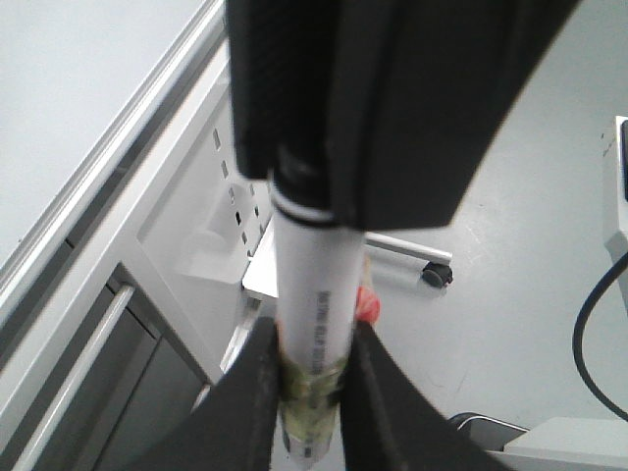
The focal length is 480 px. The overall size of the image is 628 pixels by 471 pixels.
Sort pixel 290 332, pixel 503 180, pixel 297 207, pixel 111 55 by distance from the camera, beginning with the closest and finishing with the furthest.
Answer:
pixel 297 207 < pixel 290 332 < pixel 111 55 < pixel 503 180

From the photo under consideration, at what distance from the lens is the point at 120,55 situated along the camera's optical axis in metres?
0.269

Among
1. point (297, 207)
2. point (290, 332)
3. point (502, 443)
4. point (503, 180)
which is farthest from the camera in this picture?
point (503, 180)

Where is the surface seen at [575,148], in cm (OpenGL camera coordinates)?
(68.4, 17.7, -128.2)

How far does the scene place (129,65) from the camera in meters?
0.279

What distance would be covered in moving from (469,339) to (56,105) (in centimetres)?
95.1

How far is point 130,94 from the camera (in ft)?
0.939

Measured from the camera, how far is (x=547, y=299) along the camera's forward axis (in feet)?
3.472

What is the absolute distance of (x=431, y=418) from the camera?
0.074 meters

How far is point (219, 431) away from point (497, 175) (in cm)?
128.4

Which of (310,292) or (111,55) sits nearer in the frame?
(310,292)

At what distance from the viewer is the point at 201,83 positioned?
14.78 inches

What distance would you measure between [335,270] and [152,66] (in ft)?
0.879

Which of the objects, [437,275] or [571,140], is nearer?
[437,275]

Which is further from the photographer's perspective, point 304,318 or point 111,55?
point 111,55

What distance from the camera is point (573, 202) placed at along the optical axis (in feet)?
3.916

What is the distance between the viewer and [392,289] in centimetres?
107.5

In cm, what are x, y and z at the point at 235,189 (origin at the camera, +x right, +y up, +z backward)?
(-8.4, 2.8, -51.8)

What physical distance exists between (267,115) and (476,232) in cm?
116.3

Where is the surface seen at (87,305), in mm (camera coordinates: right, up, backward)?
(-136, -54, -292)

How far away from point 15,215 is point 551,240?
45.05 inches

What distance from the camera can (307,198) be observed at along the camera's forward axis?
66 mm
